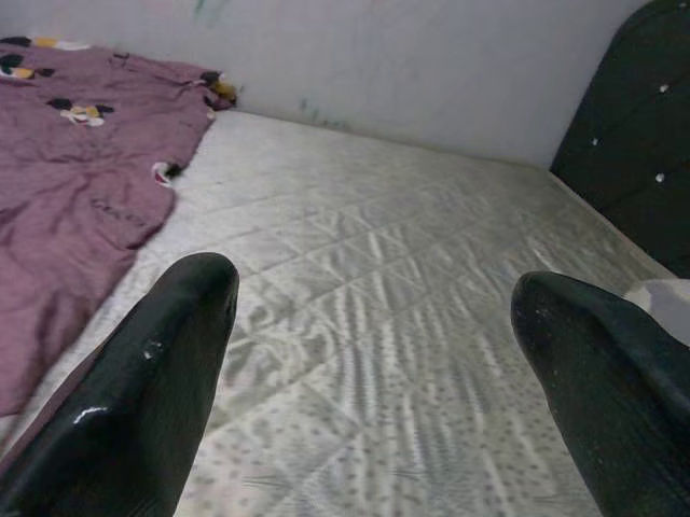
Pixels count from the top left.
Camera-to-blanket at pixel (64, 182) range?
The camera is 72.0 cm from the blanket at pixel (64, 182).
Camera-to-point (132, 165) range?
The camera is 81.5 cm from point (132, 165).
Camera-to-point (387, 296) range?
The camera is 68.9 cm from point (387, 296).
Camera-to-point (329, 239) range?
The camera is 79.5 cm from point (329, 239).
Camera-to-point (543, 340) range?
The camera is 8.9 cm from point (543, 340).
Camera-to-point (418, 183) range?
The camera is 112.3 cm from point (418, 183).
